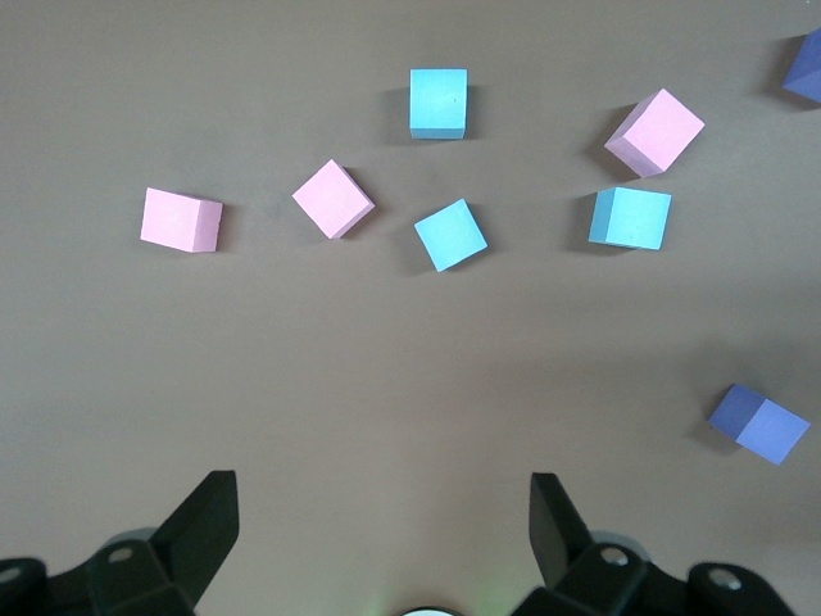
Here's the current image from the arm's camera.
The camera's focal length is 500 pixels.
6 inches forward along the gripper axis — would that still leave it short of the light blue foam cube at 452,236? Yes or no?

yes

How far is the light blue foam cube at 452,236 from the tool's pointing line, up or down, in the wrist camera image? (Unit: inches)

4.4 inches up

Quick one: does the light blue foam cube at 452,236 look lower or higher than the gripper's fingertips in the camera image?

higher

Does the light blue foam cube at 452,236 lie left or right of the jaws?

right

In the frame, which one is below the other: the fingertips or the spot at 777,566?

the spot at 777,566

